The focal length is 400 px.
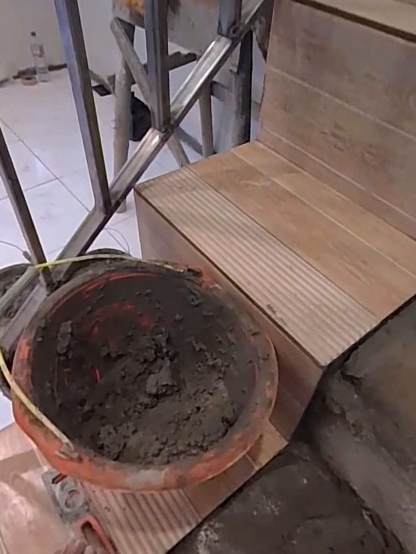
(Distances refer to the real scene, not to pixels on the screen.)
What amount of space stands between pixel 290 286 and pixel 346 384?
135 mm

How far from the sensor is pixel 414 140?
0.522 m

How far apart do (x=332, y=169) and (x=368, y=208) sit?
0.293ft

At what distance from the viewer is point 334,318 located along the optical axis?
0.475 meters

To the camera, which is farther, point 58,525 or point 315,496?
point 58,525

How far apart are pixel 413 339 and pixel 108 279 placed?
0.398m

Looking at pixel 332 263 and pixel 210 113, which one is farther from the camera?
pixel 210 113

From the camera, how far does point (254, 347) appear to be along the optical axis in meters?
0.486

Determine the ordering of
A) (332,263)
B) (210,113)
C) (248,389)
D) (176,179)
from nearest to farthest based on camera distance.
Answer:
(248,389) → (332,263) → (176,179) → (210,113)

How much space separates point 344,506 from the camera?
21.57 inches

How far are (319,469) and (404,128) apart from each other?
481 millimetres

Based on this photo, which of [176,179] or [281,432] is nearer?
[281,432]

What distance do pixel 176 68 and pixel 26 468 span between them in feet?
4.993

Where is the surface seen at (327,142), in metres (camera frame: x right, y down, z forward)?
(0.191, -0.215, 0.637)

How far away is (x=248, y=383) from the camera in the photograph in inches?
19.29

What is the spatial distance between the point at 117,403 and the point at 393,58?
0.598 meters

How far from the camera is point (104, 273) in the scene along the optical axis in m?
0.549

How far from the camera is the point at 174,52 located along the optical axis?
5.030 ft

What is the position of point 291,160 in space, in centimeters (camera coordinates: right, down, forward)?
(14.4, -20.1, 69.0)

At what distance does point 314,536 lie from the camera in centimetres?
52.5

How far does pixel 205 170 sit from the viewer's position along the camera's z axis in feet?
2.189

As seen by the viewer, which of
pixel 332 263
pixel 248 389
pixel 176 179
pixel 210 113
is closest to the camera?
pixel 248 389

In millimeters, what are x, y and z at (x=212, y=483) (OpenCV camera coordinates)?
(6, 281, 553)
